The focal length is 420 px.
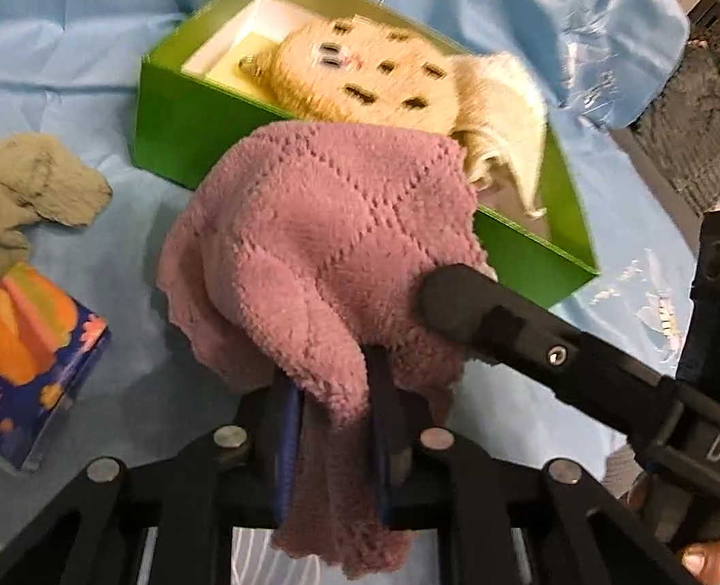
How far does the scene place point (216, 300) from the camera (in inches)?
4.42

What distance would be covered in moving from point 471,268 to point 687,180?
1346mm

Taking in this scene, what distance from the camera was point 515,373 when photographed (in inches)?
9.99

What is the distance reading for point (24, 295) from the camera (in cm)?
12.3

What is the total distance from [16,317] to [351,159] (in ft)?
0.45

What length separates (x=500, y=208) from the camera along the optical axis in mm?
262

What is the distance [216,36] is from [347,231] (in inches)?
8.31

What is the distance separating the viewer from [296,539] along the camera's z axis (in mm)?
107

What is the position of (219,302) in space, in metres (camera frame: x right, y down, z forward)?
(-0.038, 0.003, 0.111)

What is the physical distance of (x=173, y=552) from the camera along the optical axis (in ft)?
0.16

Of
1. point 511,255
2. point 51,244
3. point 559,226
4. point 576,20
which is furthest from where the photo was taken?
point 576,20

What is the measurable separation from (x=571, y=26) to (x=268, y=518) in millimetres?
680

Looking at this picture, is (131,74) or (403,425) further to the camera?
(131,74)

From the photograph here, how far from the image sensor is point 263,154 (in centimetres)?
11.7

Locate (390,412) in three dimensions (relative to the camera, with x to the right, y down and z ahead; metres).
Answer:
(0.007, 0.026, 0.089)

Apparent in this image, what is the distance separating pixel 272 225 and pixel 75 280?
12.1 cm

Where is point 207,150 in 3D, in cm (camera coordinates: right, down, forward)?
(-7.4, -6.8, 18.4)

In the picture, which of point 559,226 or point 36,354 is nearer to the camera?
point 36,354

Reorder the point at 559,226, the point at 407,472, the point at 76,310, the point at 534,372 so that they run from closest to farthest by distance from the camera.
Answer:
the point at 407,472
the point at 534,372
the point at 76,310
the point at 559,226

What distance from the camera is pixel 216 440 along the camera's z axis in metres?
0.08

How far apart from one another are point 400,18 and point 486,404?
29.4cm

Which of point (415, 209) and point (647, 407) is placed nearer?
point (647, 407)

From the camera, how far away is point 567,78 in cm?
55.1
